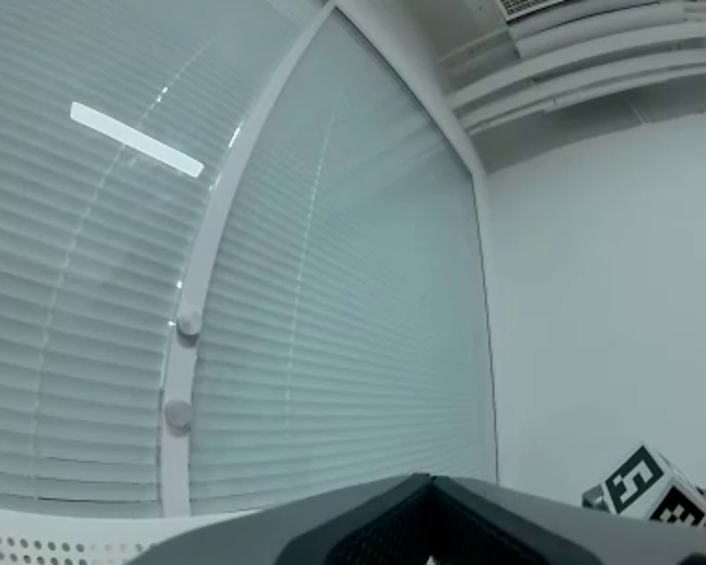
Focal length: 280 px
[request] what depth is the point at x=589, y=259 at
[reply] Roughly 104.5 cm
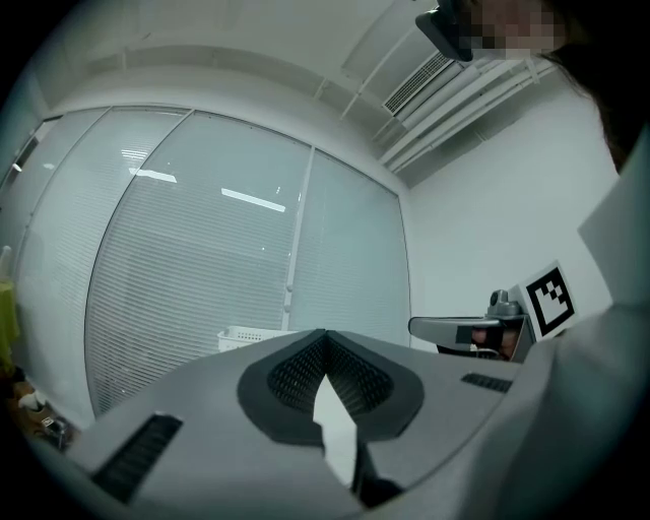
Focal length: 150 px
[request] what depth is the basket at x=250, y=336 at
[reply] Roughly 62.2 cm
